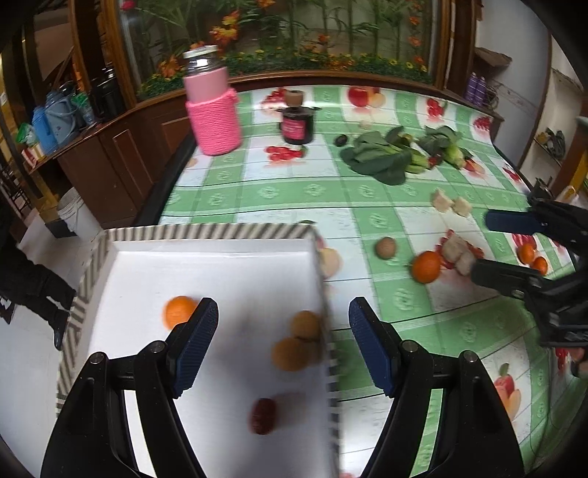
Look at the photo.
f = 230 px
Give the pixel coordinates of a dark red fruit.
263,415

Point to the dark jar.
297,124

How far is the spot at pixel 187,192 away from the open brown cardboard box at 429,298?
not found

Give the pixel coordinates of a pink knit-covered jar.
213,110

